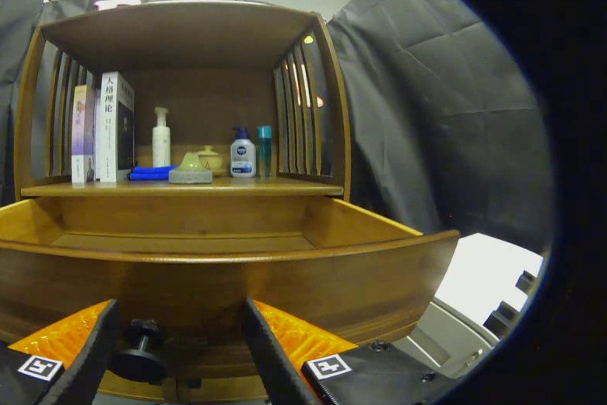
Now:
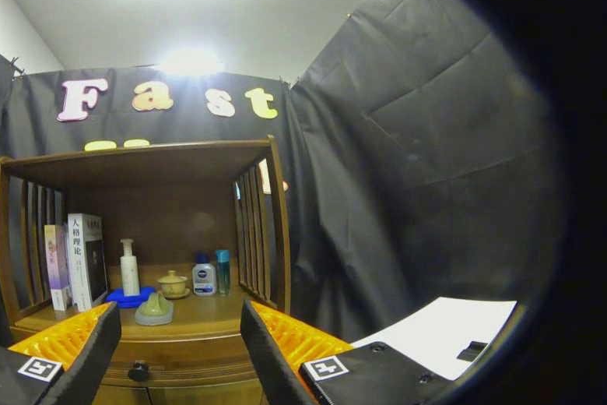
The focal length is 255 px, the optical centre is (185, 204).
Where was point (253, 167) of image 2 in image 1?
[298, 46]
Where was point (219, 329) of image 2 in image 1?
[268, 186]
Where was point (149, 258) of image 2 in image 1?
[183, 138]
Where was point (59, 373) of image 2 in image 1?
on the gripper
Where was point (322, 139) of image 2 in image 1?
[358, 67]
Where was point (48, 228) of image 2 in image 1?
[79, 89]
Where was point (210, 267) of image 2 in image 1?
[250, 144]
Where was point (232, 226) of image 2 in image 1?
[272, 112]
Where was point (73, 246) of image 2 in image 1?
[104, 104]
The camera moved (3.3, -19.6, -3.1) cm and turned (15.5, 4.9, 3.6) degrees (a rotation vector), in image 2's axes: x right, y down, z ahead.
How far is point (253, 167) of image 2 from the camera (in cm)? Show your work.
Match in image 1: (298, 46)
Lens distortion: too large to triangulate
Estimated depth ≈ 57.7 cm
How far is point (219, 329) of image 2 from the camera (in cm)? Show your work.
Match in image 1: (268, 186)
Lens distortion: too large to triangulate
Estimated depth ≈ 40.6 cm
